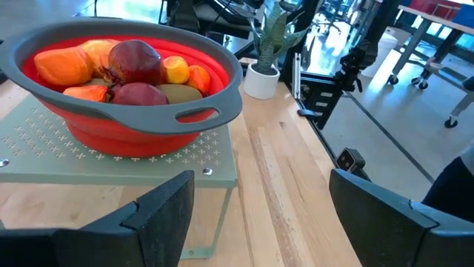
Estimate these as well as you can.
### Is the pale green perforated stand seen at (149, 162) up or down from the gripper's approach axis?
down

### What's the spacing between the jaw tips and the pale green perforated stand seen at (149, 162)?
0.156 meters

